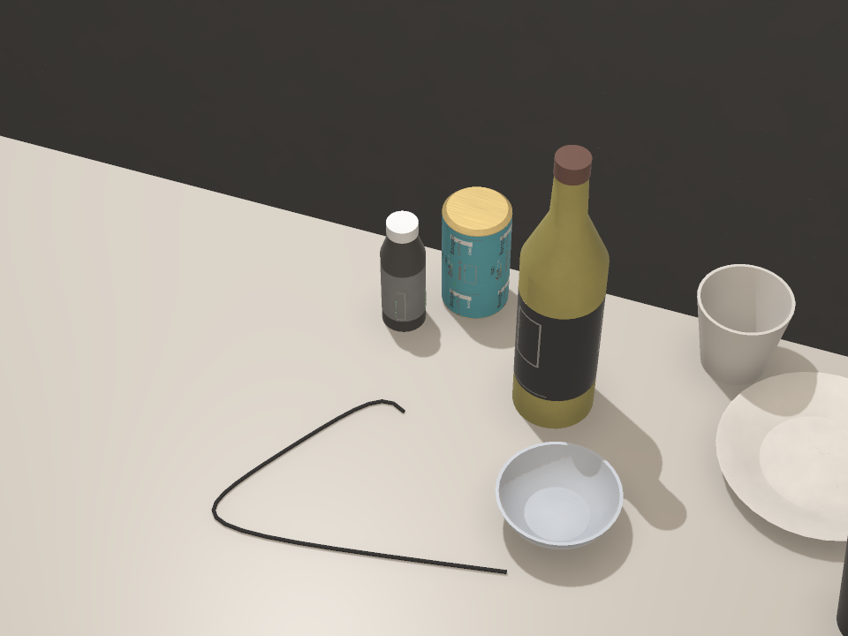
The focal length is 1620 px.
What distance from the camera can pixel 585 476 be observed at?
4.709 feet

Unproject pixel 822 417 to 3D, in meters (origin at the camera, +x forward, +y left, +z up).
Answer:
(1.493, -0.368, -0.092)

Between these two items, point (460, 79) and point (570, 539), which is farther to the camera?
point (460, 79)

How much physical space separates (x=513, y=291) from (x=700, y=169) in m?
0.423

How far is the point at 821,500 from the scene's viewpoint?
1430 mm

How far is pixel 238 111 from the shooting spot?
2135 mm

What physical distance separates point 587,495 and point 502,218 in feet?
0.882

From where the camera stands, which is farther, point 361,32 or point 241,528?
point 361,32

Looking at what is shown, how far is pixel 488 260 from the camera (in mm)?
1519

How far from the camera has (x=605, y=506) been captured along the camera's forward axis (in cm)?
141.3

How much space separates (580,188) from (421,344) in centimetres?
31.7

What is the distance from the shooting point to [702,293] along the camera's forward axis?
1.499 meters

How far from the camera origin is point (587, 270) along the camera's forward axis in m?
1.350

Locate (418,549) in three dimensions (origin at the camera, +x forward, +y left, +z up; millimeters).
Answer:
(1402, 5, -201)

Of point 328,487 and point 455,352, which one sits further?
point 455,352

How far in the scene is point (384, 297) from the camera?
60.98 inches

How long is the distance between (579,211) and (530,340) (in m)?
0.148

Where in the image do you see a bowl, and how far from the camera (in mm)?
[559,495], 1435 mm
